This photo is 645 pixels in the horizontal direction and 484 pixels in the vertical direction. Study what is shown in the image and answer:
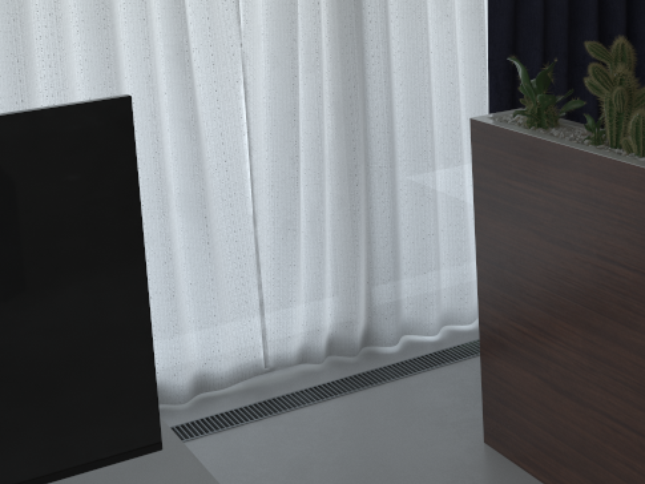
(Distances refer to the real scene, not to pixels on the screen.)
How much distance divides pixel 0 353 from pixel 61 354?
114 millimetres

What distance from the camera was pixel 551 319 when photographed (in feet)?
10.3

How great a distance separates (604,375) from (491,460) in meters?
0.59

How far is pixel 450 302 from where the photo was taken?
4330mm

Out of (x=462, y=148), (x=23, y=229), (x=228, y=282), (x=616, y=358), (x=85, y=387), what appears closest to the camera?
(x=23, y=229)

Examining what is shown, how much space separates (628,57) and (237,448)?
5.37ft

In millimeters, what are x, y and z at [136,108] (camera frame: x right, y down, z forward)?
(-573, -407, 3588)

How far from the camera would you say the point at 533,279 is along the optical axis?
3.16m

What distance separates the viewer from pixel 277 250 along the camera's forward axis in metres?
3.93

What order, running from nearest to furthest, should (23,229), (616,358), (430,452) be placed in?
(23,229) < (616,358) < (430,452)

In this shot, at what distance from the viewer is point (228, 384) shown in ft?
13.0

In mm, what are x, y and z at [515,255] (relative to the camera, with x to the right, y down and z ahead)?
(516, 34, 3209)

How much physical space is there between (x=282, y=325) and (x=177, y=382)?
397 millimetres

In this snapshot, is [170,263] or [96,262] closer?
[96,262]

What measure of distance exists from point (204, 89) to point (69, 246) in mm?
1578

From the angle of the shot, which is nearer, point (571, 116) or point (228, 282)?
point (228, 282)

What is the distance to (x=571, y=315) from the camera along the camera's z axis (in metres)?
3.05

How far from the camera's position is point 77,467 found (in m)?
2.29

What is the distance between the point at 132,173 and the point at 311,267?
186 cm

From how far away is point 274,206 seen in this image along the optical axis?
3.89 meters

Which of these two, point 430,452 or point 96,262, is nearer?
point 96,262

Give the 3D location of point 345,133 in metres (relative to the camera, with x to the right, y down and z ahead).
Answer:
(0.08, -0.36, 3.92)

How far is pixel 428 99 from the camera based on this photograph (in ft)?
13.1
